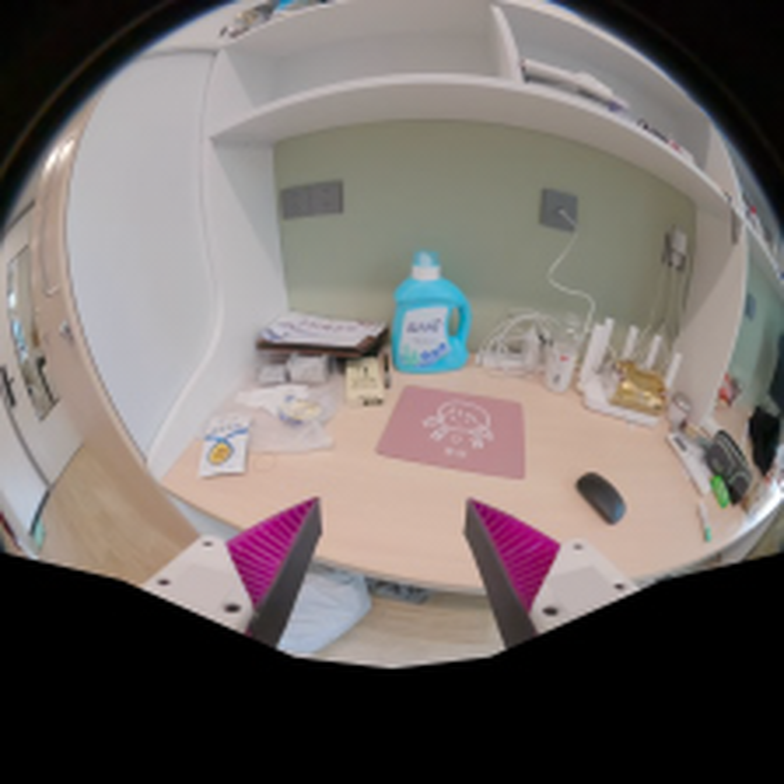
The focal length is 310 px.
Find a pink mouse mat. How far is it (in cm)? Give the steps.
Location: (453, 432)
Edge pixels: (390, 421), (521, 441)
Span in the image = √((521 − 390)² + (441 − 421)²) = 133 px
Real span ≈ 25.4 cm
Distance = focal length × real span ÷ span in the image = 310 × 25.4 ÷ 133 = 59.2 cm
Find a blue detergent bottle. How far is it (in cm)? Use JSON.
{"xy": [428, 320], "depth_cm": 64.2}
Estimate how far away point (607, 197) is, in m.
0.462
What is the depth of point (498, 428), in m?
0.560
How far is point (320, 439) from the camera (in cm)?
53.2
